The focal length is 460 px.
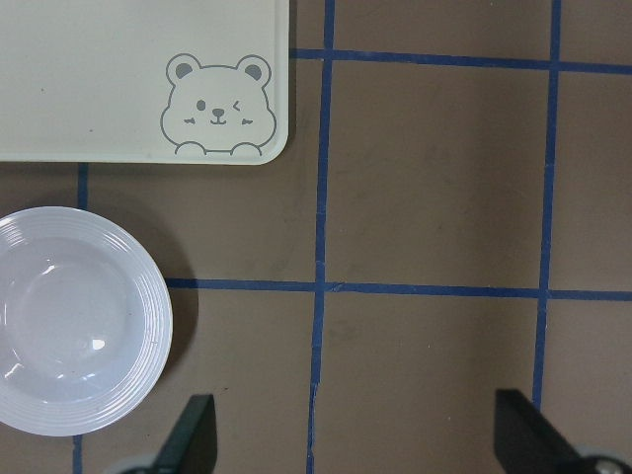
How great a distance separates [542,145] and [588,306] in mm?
179

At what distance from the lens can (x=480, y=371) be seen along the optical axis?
1.606ft

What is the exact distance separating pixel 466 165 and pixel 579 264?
0.161 metres

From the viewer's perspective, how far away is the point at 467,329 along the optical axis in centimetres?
48.7

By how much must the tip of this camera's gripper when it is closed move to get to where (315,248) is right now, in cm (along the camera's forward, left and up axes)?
(31.7, 1.4, 4.6)

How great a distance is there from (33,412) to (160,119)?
1.033ft

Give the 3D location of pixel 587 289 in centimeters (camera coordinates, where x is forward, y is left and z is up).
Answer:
(48.9, -28.7, -5.6)

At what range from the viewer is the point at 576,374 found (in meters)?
0.493

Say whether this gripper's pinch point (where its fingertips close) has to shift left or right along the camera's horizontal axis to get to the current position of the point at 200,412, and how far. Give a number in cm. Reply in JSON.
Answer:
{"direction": "left", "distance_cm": 4.6}

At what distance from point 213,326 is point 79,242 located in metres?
0.154

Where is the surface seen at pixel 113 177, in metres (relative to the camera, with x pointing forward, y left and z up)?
(0.467, 0.208, 0.061)

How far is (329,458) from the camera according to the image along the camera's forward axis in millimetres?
489

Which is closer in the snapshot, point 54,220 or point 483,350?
point 54,220

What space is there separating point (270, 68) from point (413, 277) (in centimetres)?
26.0

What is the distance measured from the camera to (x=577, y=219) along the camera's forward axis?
0.484 metres

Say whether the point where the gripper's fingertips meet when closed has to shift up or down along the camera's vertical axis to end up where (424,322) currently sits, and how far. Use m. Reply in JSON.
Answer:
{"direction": "down", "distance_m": 0.032}

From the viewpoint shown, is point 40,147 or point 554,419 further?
point 554,419

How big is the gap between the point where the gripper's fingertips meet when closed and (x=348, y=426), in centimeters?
35.8

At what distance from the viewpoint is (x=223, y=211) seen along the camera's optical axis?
18.59 inches

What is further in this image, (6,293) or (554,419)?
(554,419)

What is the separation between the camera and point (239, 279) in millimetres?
477

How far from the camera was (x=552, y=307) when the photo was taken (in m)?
0.488

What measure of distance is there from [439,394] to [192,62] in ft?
1.408

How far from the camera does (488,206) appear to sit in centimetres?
48.1

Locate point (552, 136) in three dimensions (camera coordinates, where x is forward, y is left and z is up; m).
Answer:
(0.479, -0.245, 0.105)
